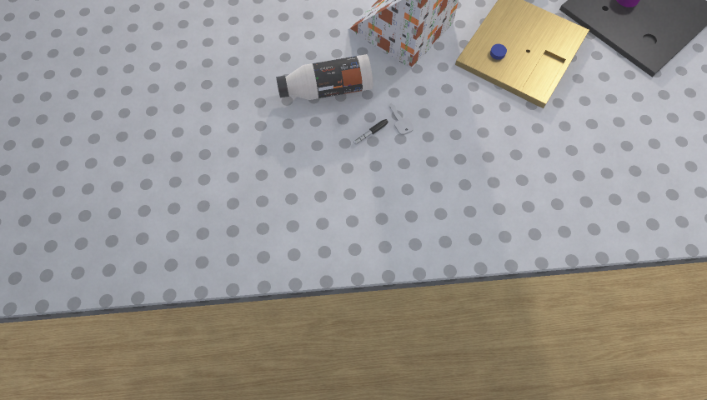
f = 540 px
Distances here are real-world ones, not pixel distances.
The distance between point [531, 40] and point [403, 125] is 24cm.
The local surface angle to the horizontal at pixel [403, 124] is 1°.
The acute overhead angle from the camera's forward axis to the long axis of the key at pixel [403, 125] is 25°.
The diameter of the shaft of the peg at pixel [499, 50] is 2cm.
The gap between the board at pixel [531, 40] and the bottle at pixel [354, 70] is 13cm.
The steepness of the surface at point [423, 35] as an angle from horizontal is 90°.
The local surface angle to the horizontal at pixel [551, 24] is 0°.
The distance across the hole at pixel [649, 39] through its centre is 2cm.
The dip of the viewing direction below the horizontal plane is 67°.
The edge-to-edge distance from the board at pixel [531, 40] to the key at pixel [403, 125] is 12cm.
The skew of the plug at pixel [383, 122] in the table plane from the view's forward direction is 52°.
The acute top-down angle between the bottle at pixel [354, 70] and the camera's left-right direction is 12°.
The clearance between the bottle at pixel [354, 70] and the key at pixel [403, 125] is 3cm.
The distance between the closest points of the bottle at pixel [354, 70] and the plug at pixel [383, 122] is 5cm.
